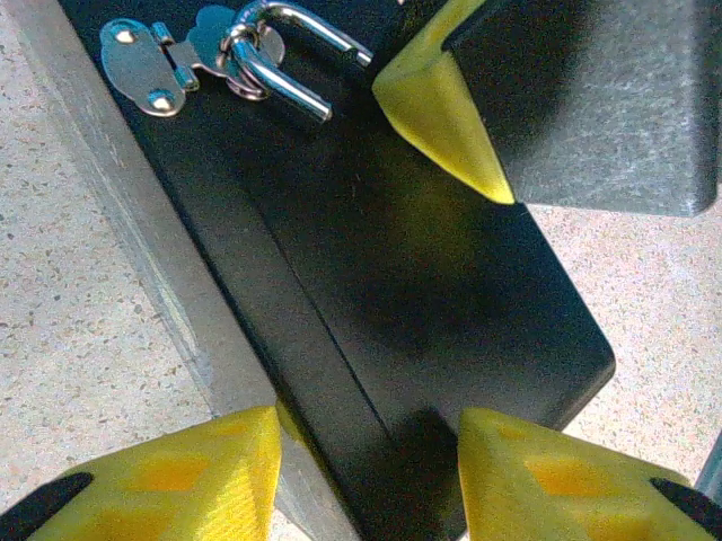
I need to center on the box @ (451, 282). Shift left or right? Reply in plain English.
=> Going by the photo, right.
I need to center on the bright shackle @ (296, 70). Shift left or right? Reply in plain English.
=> Going by the photo, left.
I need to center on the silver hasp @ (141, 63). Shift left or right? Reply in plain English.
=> Going by the photo, left.
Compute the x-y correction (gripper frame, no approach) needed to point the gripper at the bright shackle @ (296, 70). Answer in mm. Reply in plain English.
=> Shift 17 millimeters left and 68 millimeters up.
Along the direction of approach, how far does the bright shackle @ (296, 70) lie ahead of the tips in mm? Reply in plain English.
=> 46 millimeters ahead.
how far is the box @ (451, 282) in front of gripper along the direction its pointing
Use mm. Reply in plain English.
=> Roughly 23 millimeters.
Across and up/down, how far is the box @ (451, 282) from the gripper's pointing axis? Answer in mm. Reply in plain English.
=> It's 20 millimeters right and 23 millimeters up in the gripper's frame.
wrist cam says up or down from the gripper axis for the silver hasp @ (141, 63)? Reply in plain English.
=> I'd say up.
